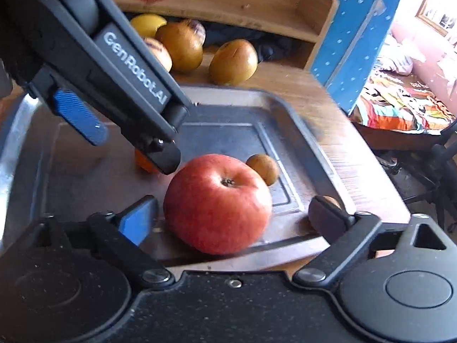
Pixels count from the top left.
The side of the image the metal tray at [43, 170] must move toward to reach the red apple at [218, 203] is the right.
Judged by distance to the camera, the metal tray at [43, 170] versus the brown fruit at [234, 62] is closer.
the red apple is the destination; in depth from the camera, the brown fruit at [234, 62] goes closer
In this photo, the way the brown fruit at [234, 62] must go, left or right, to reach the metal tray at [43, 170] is left.
